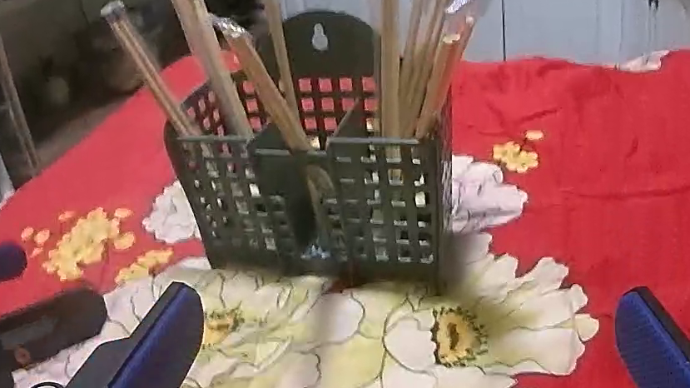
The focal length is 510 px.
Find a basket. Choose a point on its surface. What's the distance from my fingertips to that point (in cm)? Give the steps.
Where the fingertips would meet: pixel (413, 291), depth ≈ 12.9 cm
Basket: pixel (360, 210), depth ≈ 30.3 cm
Forward = object depth − fingertip depth = 30.3 − 12.9 = 17.4 cm
Right of the fingertips ≈ -3.0 cm
Down from the fingertips ≈ -0.1 cm
Straight-line distance = √(forward² + right² + down²) = √(17.4² + (-3.0)² + (-0.1)²) = 17.7 cm
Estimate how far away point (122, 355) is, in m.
0.078
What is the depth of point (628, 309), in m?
0.105
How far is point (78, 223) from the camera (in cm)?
40.3
